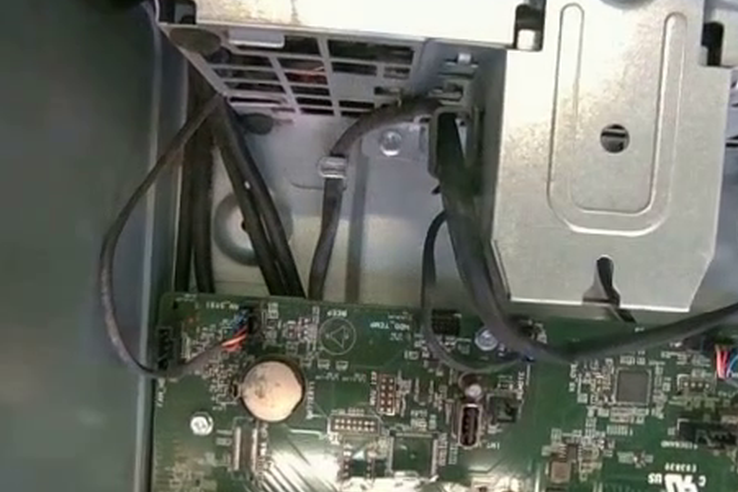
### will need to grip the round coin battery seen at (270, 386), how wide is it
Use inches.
0.8 in.

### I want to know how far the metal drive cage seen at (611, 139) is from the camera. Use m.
0.136 m.

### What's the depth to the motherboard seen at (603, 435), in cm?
22.5 cm.

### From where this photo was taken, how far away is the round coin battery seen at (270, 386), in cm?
21.5 cm.

